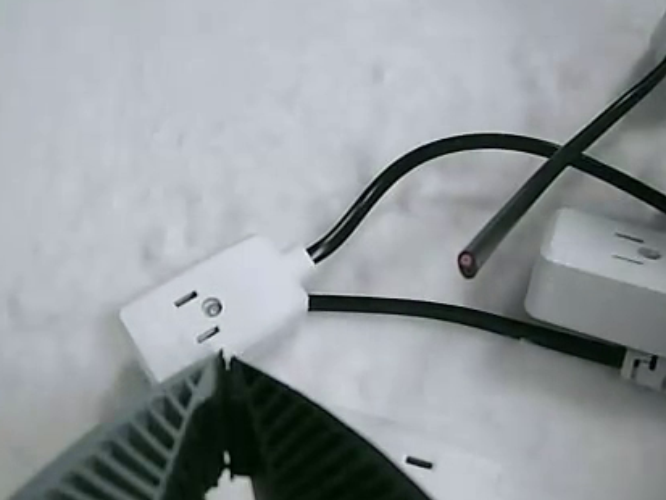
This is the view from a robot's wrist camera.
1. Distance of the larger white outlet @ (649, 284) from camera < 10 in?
yes
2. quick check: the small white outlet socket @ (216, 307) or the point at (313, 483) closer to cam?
point at (313, 483)
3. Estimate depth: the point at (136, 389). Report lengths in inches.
7.9
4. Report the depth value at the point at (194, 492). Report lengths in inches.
4.2
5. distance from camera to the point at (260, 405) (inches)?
4.7
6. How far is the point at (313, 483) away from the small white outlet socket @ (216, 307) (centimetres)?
8.7
